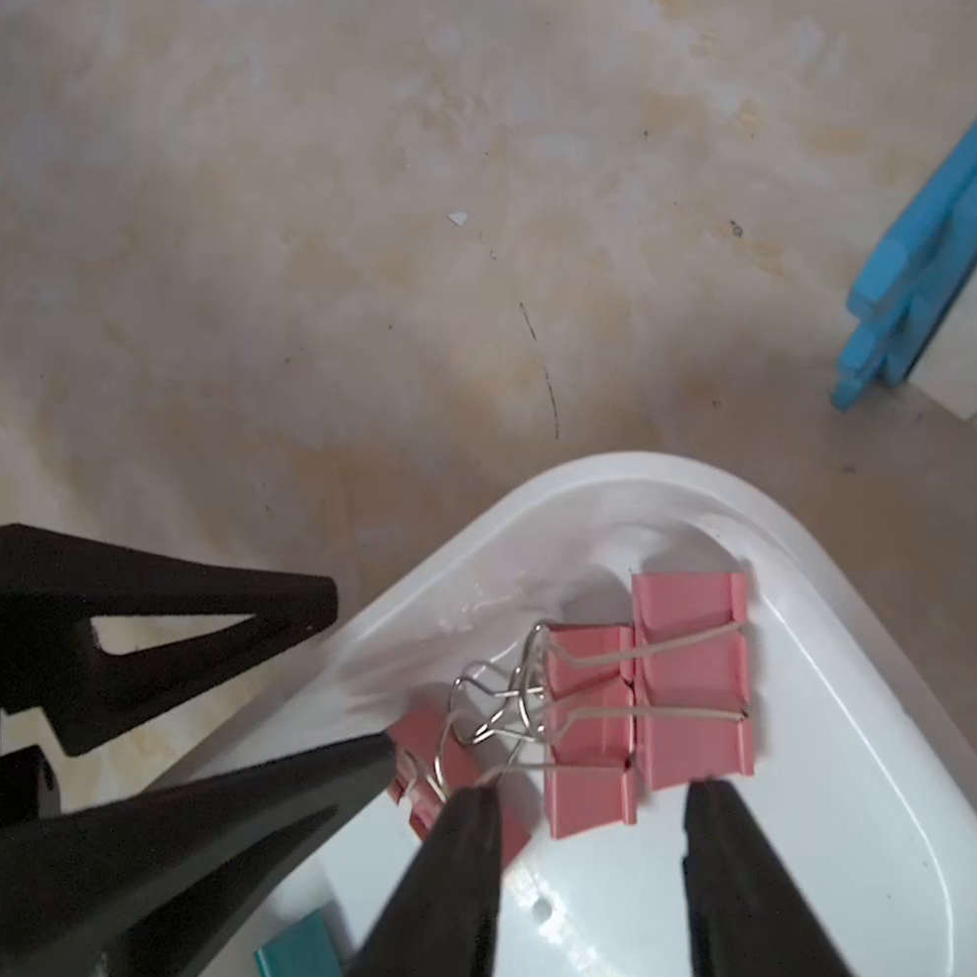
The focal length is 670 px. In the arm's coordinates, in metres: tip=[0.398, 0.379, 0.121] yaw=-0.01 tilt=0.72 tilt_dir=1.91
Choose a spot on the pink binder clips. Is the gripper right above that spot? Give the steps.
Pink binder clips: at (640, 697)
Spot straight below the gripper: (679, 733)
Offset right in the image ~ -0.011 m
Offset up in the image ~ 0.008 m
Image right, in the arm's axes = (cos(yaw), sin(yaw)) = (cos(-0.01), sin(-0.01)) = (1.000, -0.010)
Image up, in the arm's axes = (-sin(yaw), cos(yaw)) = (0.010, 1.000)
Move = offset right * image right + offset up * image up = -0.011 * (1.000, -0.010) + 0.008 * (0.010, 1.000) = (-0.011, 0.008) m
New position = tip + move = (0.398, 0.379) + (-0.011, 0.008) = (0.387, 0.387) m
Length of the move = sqrt((-0.011)**2 + 0.008**2) = 0.014 m
Lined up (within 0.02 m)? 0.014 < 0.02, so yes
